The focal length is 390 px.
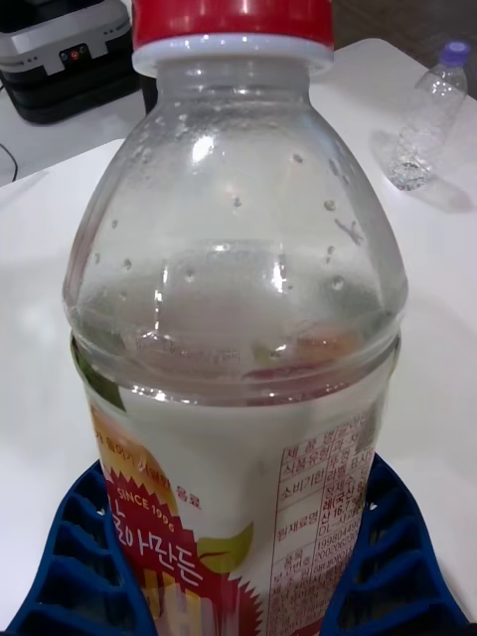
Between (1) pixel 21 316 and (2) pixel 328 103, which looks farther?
(2) pixel 328 103

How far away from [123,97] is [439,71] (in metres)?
2.060

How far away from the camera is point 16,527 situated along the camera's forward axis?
435mm

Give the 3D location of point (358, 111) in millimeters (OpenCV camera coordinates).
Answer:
(234, -395, 730)

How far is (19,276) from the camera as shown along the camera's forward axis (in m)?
0.603

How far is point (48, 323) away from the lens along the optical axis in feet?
1.838

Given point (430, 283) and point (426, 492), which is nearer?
point (426, 492)

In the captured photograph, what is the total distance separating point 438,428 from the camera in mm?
451

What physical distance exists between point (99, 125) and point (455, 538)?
224.2cm

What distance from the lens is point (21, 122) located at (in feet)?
6.736

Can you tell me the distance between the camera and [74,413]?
49.5 cm

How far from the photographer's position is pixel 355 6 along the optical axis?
7.120 feet

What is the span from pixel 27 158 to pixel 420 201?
1944 millimetres

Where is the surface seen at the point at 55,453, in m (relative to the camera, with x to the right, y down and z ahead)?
(-0.218, 0.162, 0.473)

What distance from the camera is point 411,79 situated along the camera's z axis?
0.763 meters

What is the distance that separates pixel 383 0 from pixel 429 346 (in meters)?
2.558

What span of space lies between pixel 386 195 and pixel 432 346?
10.58 inches

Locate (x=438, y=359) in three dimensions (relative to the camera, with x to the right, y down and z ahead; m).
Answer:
(0.259, 0.048, 0.492)

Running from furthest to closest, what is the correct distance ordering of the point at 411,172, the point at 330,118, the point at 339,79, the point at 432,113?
the point at 339,79, the point at 330,118, the point at 411,172, the point at 432,113

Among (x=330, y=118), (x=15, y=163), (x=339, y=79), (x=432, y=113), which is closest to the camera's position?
(x=432, y=113)

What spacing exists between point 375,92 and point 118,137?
156.2cm

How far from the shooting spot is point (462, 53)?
0.479m
